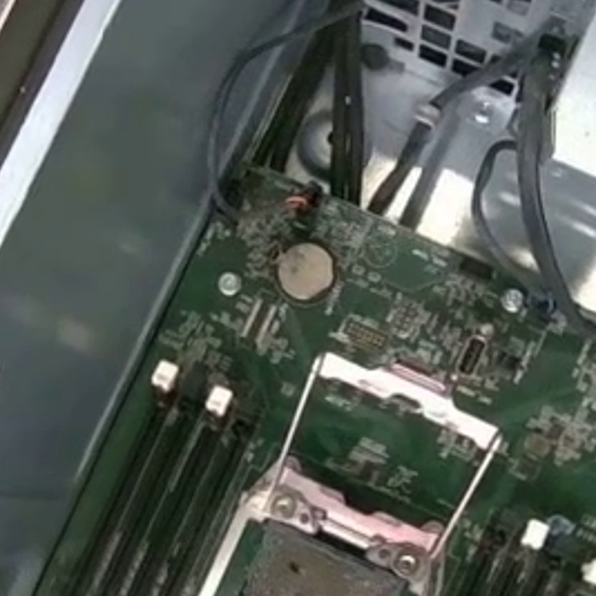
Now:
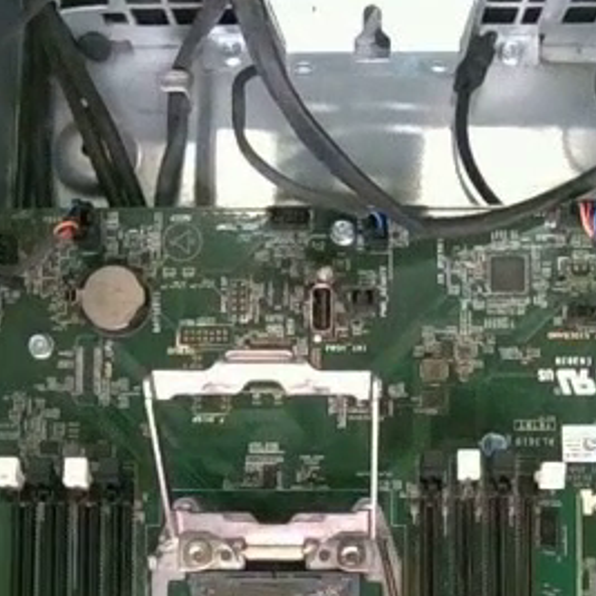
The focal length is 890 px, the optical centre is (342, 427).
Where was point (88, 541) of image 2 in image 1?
[199, 457]
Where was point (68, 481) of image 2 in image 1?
[209, 403]
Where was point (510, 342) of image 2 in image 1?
out of view
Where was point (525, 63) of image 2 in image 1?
out of view
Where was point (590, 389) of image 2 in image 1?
out of view
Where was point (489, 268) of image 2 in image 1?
out of view
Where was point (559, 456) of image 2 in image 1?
out of view
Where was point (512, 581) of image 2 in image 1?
out of view
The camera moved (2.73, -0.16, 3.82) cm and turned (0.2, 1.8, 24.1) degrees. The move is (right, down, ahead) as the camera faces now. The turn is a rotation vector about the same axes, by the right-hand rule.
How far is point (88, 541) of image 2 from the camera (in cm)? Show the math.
Match in image 1: (199, 457)
Lens distortion: small
Without the rotation = (199, 457) rotated by (-0.2, -1.8, -24.1) degrees = (197, 522)
Parallax in x = 197 - 88 = 109 px
Pixels from centre = 197 - 342 = -145 px
Depth = (focal length * move right - pixels from centre * move ahead) / parallax = (890 * 2.73 - (-145) * 3.82) / 109 = (2429.7 - (-553.9)) / 109 = 2983.6 / 109 = 27.4 cm
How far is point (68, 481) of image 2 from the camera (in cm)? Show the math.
Match in image 1: (209, 403)
Lens distortion: small
Without the rotation = (209, 403) rotated by (-0.2, -1.8, -24.1) degrees = (184, 468)
Parallax in x = 184 - 68 = 116 px
Pixels from centre = 184 - 342 = -158 px
Depth = (focal length * move right - pixels from centre * move ahead) / parallax = (890 * 2.73 - (-158) * 3.82) / 116 = (2429.7 - (-603.56)) / 116 = 3033.26 / 116 = 26.1 cm
